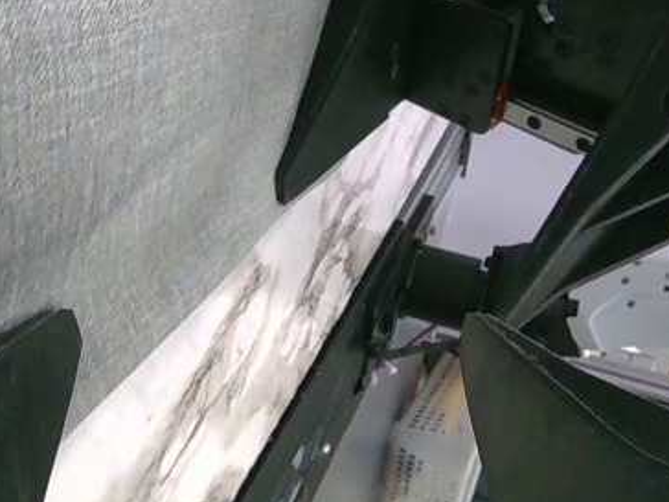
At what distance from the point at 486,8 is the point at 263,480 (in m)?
0.25

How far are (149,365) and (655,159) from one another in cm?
16.6

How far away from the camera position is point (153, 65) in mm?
159

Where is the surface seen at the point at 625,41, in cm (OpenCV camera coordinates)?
(8.9, -6.4, 22.5)

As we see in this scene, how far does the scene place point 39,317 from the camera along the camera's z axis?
0.14m

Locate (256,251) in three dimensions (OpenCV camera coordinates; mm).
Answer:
(-29, 0, 266)

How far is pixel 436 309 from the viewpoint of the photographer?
58.4 cm

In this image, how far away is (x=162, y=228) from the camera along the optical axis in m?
0.18

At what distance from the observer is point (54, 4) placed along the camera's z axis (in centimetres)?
12.2

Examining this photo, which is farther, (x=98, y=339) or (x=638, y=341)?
(x=638, y=341)

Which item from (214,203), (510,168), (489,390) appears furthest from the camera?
(510,168)

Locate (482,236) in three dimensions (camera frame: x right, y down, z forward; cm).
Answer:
(18.3, -1.9, 90.8)

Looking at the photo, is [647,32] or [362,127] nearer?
[647,32]

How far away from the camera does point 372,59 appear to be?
0.862 feet

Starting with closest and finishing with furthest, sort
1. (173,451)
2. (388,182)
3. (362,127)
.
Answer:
(173,451) → (362,127) → (388,182)

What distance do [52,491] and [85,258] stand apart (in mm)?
60

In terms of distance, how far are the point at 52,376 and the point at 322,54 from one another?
0.16 m

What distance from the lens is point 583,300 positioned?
527 mm

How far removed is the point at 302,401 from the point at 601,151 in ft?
0.81

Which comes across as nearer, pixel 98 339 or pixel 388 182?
pixel 98 339

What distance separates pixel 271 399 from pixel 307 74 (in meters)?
0.16

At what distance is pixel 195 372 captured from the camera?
0.782 feet

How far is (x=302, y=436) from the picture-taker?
0.43m
